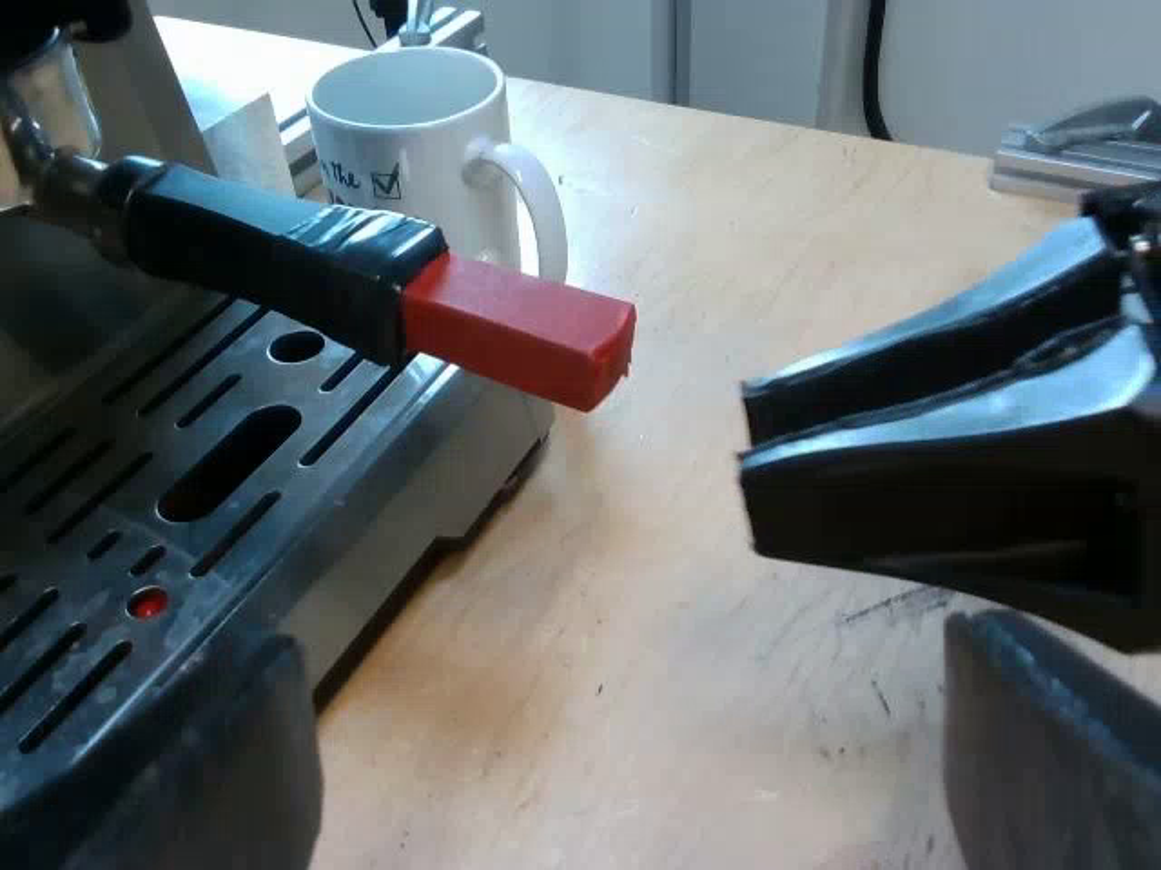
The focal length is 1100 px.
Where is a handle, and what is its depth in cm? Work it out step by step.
Pixel: (510, 158)
Edge pixels: (479, 140), (567, 253)
Size in the image = √((567 − 479)² + (253 − 140)²) = 143 px
Physical size ≈ 5.7 cm
Depth = focal length × physical size / size in the image = 1100 × 5.7 / 143 = 43.8 cm
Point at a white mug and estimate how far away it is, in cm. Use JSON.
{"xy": [389, 153], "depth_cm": 42.7}
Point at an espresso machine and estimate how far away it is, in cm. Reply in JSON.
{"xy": [231, 481], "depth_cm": 34.1}
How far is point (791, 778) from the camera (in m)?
0.31
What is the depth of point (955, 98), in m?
1.28
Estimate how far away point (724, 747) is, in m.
0.32
